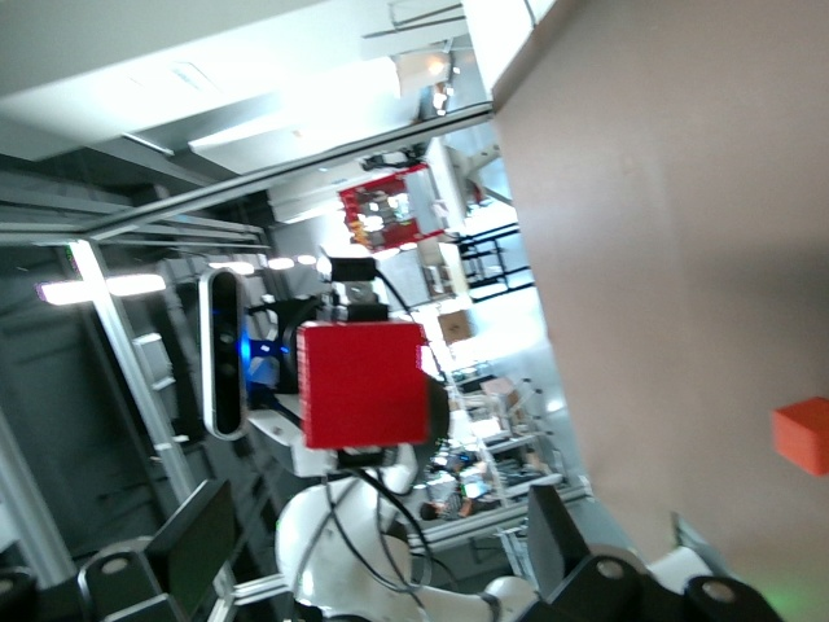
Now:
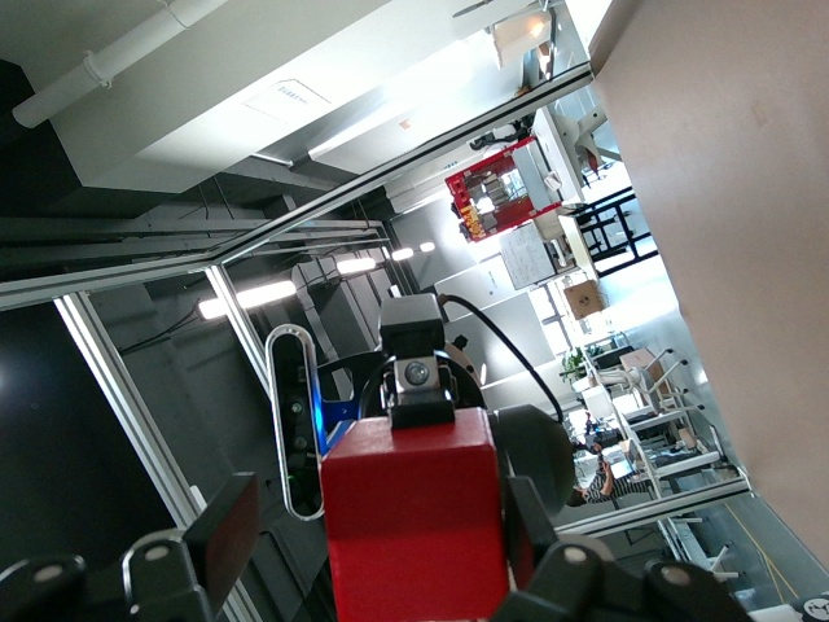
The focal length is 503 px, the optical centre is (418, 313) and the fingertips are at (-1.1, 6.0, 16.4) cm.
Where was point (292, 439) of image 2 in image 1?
[220, 365]
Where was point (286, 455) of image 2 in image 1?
[215, 379]
